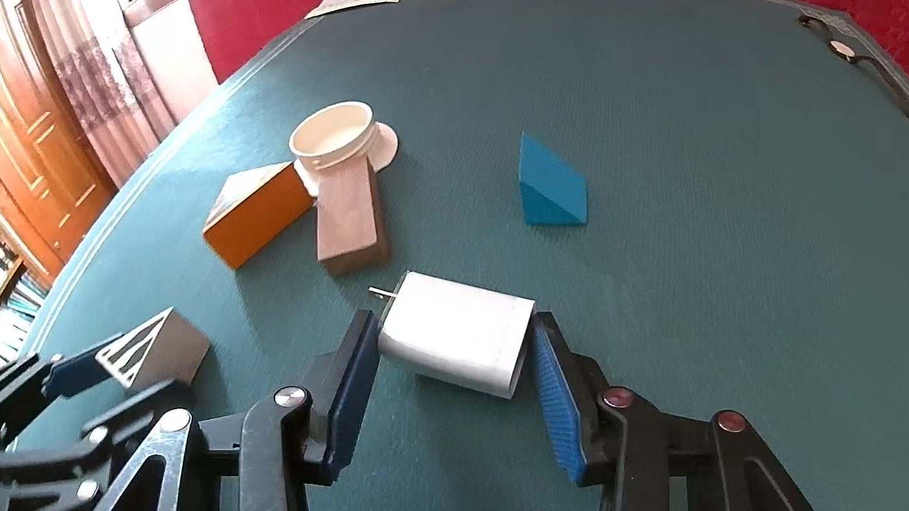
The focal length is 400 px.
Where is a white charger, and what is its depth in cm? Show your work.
Location: (459, 333)
Edges: (434, 377), (457, 282)
Apparent size = √((457 − 434)² + (377 − 282)²) = 98 px
Real size ≈ 3.0 cm
Distance from the camera = focal length × real size ÷ apparent size = 400 × 3.0 ÷ 98 = 12.2 cm
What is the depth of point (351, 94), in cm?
28.1
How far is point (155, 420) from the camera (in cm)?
10.4
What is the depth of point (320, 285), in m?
0.166
